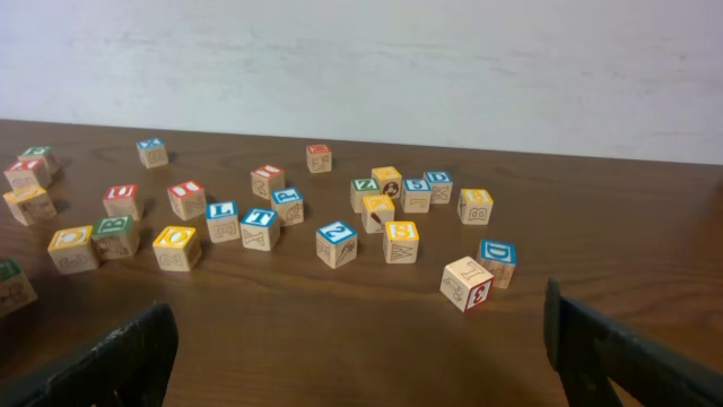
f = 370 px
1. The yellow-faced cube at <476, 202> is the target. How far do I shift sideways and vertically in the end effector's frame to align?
The gripper should go 0.13 m to the right and 0.10 m down.
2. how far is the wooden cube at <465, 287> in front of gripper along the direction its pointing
0.17 m ahead.
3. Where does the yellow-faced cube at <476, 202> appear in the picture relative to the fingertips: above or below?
The yellow-faced cube at <476, 202> appears above the fingertips in the picture.
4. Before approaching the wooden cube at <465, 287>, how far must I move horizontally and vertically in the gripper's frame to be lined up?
To line the gripper up with the wooden cube at <465, 287> in its own frame, it should move 0.09 m to the right and 0.12 m down.
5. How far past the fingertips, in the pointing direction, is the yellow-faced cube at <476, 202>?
0.30 m in the pointing direction.
